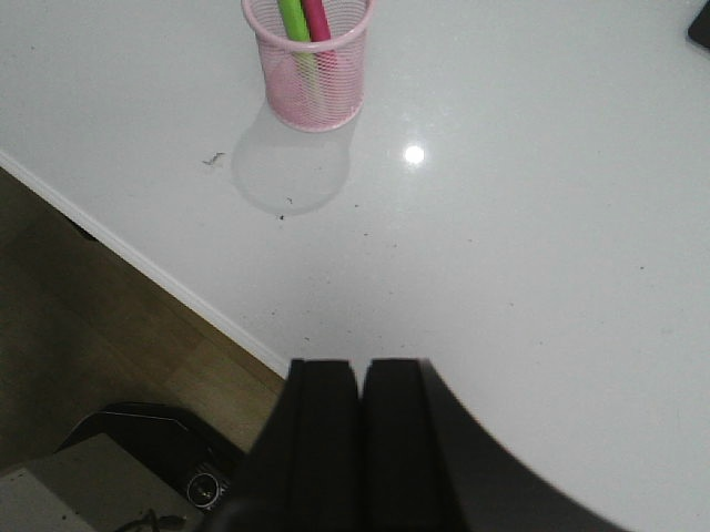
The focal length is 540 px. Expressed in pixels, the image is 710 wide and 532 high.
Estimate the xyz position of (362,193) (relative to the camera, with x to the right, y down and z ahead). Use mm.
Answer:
(8, -46, 424)

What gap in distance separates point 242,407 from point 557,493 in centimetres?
108.6

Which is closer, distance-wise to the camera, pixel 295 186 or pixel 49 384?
pixel 295 186

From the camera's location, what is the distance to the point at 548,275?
0.401m

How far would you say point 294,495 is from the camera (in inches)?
3.04

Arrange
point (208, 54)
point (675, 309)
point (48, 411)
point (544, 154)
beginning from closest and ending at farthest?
point (675, 309) → point (544, 154) → point (208, 54) → point (48, 411)

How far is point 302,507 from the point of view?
0.075m

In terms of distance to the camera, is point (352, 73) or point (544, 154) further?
point (544, 154)

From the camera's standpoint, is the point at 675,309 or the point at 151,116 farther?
the point at 151,116

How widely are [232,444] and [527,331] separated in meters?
0.835

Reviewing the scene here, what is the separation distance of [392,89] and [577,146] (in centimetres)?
15.7

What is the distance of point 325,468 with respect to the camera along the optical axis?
8.3cm

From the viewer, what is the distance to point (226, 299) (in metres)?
0.391

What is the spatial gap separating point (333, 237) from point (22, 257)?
1063 millimetres

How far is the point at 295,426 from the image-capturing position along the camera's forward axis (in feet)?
0.305

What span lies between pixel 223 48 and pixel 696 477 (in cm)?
47.5

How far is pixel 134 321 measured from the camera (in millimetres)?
1156

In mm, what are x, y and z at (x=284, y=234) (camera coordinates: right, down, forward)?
(-50, -14, 410)

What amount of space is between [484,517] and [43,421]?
48.24 inches

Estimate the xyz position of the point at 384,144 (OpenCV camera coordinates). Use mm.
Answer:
(27, -87, 439)

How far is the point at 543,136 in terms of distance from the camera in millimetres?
444

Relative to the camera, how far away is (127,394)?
1104 millimetres

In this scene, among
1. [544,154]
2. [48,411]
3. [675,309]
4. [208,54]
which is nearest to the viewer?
[675,309]
